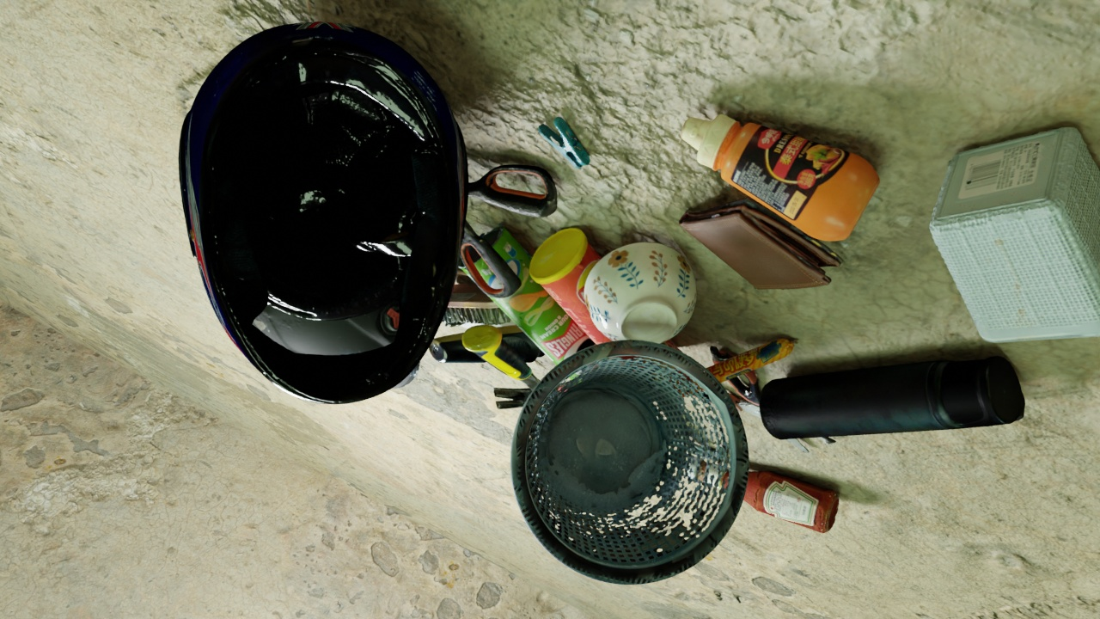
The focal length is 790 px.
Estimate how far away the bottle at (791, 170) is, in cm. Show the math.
Edge pixels: (687, 118), (860, 218)
Real span parallel to the image plane ≈ 15.0 cm
Apparent span = sqrt((860 - 687)^2 + (218 - 118)^2) = 200 px
Depth = focal length * real span / apparent span = 790 * 15.0 / 200 = 59.2 cm
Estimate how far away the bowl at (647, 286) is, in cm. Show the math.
Edge pixels: (583, 292), (696, 292)
Real span parallel to the image plane ≈ 11.2 cm
Apparent span = 696 - 583 = 113 px
Depth = focal length * real span / apparent span = 790 * 11.2 / 113 = 78.3 cm
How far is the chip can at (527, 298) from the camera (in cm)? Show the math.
Edge pixels: (466, 226), (568, 357)
Real span parallel to the image plane ≈ 19.4 cm
Apparent span = sqrt((568 - 466)^2 + (357 - 226)^2) = 166 px
Depth = focal length * real span / apparent span = 790 * 19.4 / 166 = 92.3 cm
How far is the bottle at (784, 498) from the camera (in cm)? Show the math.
Edge pixels: (745, 486), (836, 515)
Real span parallel to the image plane ≈ 13.2 cm
Apparent span = sqrt((836 - 745)^2 + (515 - 486)^2) = 96 px
Depth = focal length * real span / apparent span = 790 * 13.2 / 96 = 108.6 cm
